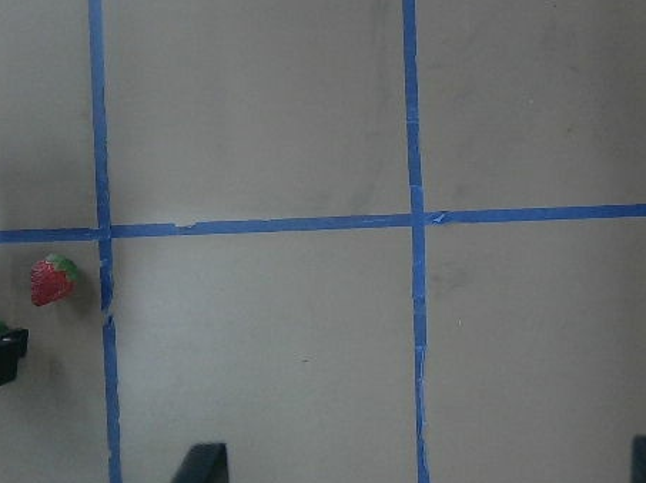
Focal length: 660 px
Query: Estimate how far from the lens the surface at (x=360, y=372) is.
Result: 52.6 cm
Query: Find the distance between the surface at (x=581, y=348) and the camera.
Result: 51.7 cm
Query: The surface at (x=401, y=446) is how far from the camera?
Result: 52.9 cm
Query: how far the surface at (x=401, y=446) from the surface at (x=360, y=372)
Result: 6.8 cm
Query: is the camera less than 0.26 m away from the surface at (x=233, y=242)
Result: no
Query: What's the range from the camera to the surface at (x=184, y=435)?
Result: 53.6 cm
